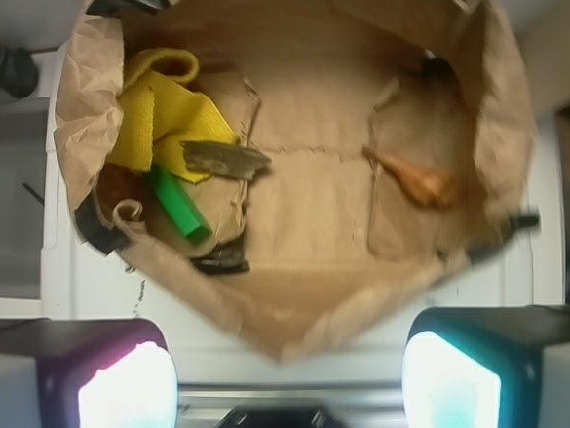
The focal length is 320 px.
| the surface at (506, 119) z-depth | 16.9 cm |
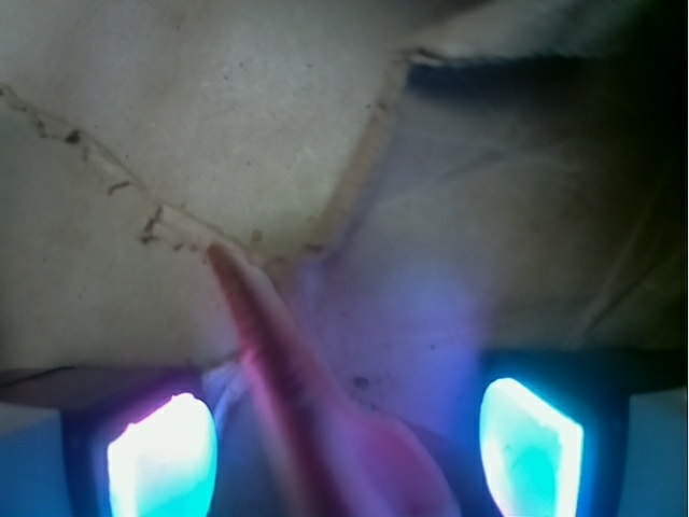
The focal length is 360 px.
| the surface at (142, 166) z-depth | 5.6 cm |
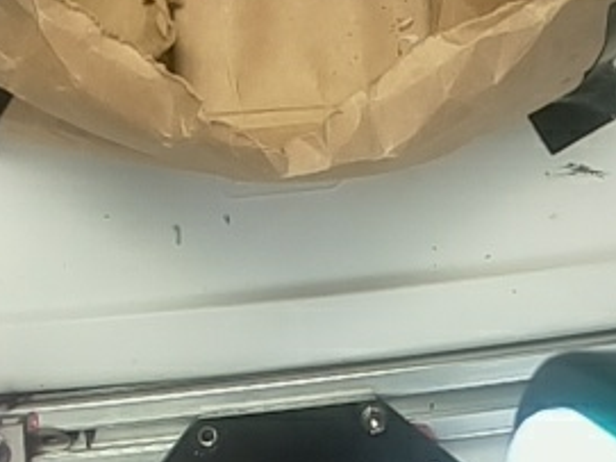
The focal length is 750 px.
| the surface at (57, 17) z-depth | 16.1 cm |
